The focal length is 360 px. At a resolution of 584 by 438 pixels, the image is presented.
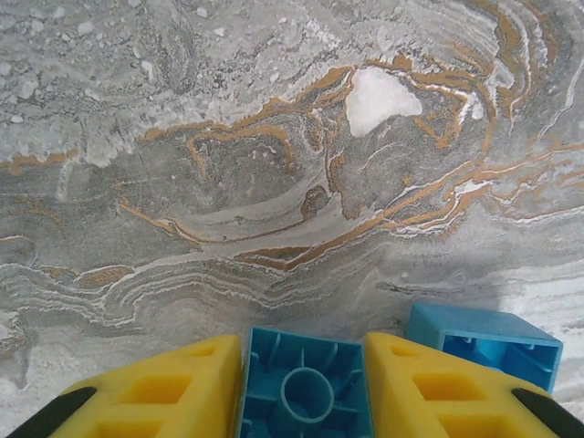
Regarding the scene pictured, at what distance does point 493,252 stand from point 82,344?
0.13 meters

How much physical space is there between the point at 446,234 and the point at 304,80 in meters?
0.06

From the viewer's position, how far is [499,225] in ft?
0.35

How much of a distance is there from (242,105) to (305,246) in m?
0.04

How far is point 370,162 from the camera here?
103 mm

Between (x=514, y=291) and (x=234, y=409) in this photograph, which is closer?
(x=234, y=409)

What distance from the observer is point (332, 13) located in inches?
3.86

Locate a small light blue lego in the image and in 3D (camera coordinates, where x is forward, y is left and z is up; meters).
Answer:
(303, 383), at (0.079, -0.002, -0.036)

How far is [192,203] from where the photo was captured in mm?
102

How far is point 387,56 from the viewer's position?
10.0 centimetres

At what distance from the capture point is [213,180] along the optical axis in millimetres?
102

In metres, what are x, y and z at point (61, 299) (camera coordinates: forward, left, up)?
(0.104, 0.069, -0.024)

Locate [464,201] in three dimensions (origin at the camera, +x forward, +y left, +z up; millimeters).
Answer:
(106, -50, 5)

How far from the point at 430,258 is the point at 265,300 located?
5.1cm

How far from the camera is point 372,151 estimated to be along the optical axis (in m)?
0.10

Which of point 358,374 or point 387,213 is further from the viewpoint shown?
point 387,213

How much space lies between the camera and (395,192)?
0.10m
